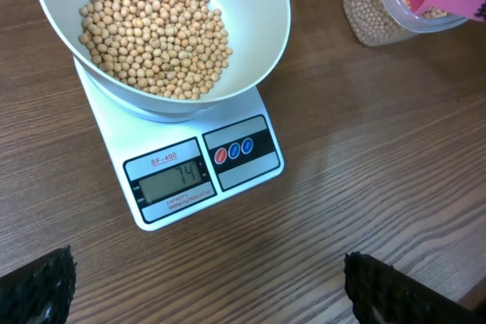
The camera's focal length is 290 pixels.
L/R of the white bowl at pixel (255,18) w.r.t. gripper = right
TCP lateral offset to the blue MODE button at pixel (247,143) (millimetres; positive means right) = +29
lateral correction for the white scale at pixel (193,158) = left
tool tip to the blue MODE button at pixel (247,143) along axis (millimetres) = 186
remaining stroke from the jaw tips to the white bowl at pixel (255,18) (millimetres) = 199
approach-axis distance from fingertips to the white scale (millimetres) = 162
